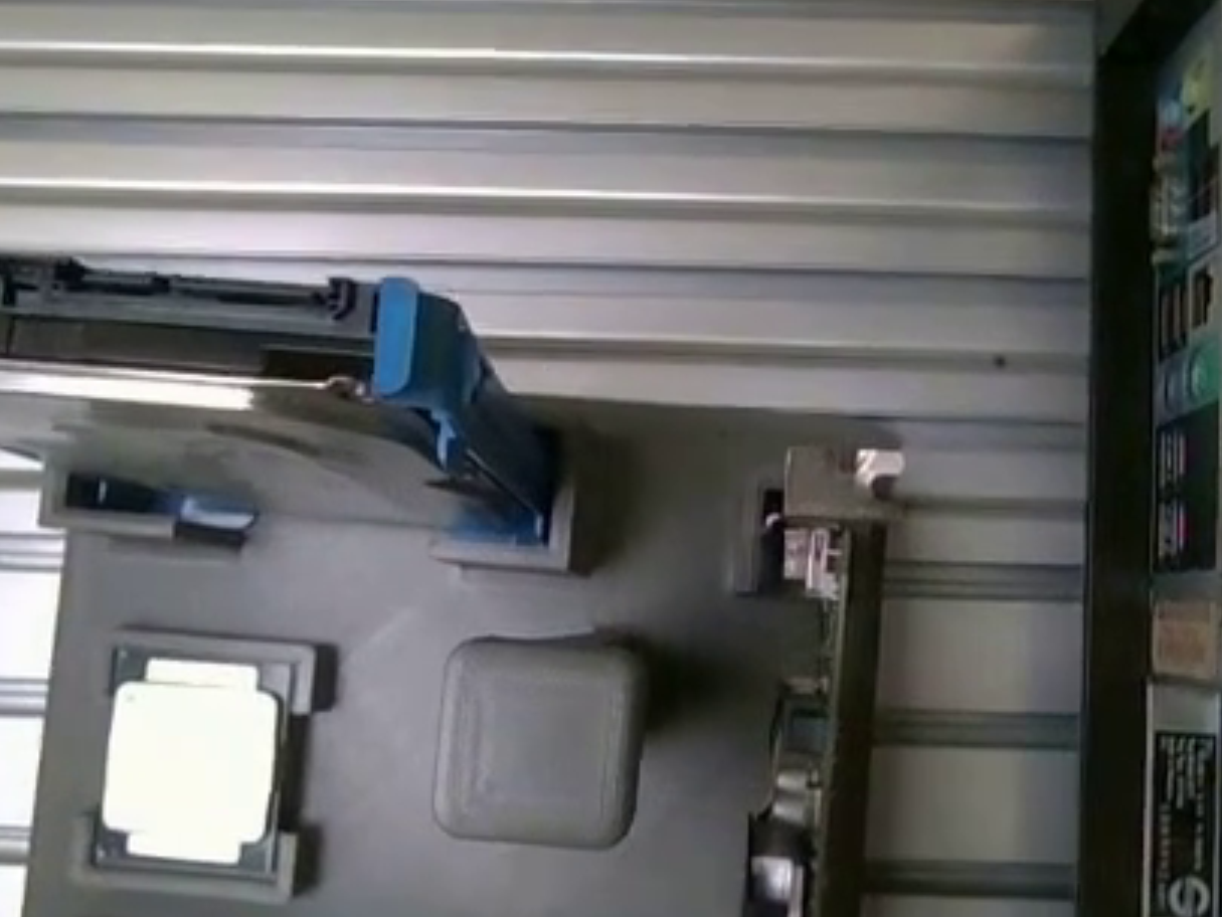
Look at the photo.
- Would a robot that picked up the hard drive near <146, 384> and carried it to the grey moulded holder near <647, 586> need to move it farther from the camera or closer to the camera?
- farther
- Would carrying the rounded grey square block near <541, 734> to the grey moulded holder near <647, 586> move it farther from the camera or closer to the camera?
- farther
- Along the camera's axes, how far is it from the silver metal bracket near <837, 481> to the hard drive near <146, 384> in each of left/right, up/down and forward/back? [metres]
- left by 0.100 m, up by 0.013 m and back by 0.024 m
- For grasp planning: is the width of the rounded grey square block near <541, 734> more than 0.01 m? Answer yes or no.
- yes
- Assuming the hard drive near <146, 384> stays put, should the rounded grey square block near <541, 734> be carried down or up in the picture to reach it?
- up
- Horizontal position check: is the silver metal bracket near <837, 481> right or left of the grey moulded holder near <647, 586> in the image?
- right
